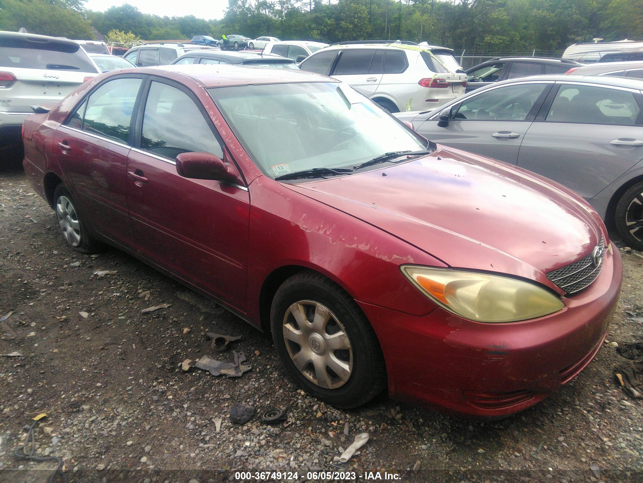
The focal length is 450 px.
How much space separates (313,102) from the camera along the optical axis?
3176mm

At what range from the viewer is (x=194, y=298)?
3.56 m

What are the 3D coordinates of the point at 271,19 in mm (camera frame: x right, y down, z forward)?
(-6227, -27676, 56656)

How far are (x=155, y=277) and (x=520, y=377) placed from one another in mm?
3044

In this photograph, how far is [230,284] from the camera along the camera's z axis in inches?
107

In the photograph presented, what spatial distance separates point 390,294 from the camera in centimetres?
192

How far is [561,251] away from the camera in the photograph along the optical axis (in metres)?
2.13

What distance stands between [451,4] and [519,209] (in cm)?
4193

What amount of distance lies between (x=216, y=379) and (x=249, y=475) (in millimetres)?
733

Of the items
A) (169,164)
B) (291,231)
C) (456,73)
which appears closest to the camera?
(291,231)

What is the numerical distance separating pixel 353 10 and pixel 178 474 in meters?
51.9

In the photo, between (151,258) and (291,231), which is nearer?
(291,231)

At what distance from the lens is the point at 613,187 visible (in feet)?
13.9

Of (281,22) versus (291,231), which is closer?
(291,231)

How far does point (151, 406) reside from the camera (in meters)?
2.43

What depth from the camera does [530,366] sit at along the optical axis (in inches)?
72.7

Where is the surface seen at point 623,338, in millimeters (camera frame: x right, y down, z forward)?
(1937, 624, 2922)

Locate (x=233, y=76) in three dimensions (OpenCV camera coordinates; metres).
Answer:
(-0.61, -1.14, 3.13)

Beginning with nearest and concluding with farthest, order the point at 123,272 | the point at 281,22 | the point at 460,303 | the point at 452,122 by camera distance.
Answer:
the point at 460,303 < the point at 123,272 < the point at 452,122 < the point at 281,22

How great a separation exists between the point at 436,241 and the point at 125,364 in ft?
6.65

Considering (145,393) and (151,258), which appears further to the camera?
(151,258)

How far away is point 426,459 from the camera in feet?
6.75

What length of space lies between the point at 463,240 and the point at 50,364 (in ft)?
8.26
